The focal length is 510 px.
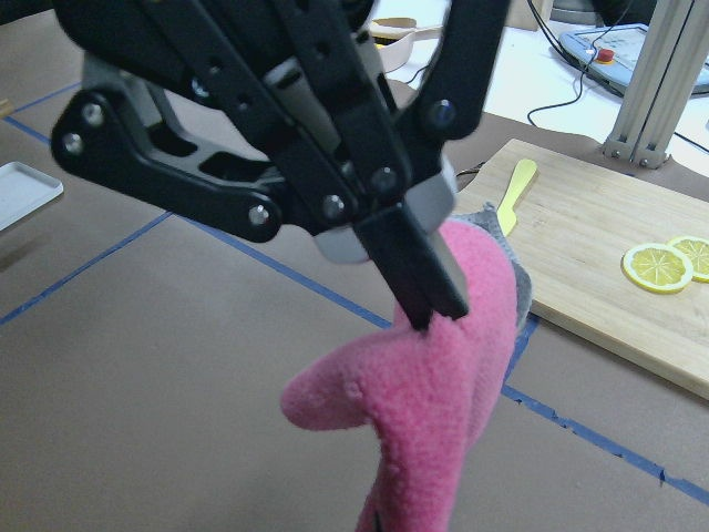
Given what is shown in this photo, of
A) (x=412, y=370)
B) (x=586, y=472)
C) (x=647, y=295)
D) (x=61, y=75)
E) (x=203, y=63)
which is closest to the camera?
(x=203, y=63)

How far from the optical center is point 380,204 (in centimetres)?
13.2

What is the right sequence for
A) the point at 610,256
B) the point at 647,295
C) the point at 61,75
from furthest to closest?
the point at 61,75, the point at 610,256, the point at 647,295

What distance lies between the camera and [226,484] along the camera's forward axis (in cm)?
35.8

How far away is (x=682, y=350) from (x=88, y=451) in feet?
1.527

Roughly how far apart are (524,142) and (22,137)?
0.681 m

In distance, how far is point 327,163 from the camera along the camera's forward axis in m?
0.126

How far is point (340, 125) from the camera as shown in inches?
4.67

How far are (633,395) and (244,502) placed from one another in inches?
11.90

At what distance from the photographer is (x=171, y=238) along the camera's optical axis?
0.552 metres

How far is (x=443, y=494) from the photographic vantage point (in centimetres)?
16.9

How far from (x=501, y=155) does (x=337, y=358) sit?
19.67 inches

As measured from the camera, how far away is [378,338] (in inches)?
6.82

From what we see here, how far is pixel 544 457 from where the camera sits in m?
0.365

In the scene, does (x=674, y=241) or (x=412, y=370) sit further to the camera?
(x=674, y=241)

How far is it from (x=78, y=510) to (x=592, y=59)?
1.095 metres

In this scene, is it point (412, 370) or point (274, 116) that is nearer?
point (274, 116)

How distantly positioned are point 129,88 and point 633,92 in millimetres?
593

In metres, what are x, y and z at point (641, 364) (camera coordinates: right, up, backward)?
(0.231, -0.081, -0.413)

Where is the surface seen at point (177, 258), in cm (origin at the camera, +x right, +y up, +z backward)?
(-18.4, 0.6, -52.8)

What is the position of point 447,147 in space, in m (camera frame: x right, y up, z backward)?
(0.118, 0.150, -0.662)

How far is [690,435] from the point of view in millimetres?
372

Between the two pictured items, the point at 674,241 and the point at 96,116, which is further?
the point at 674,241
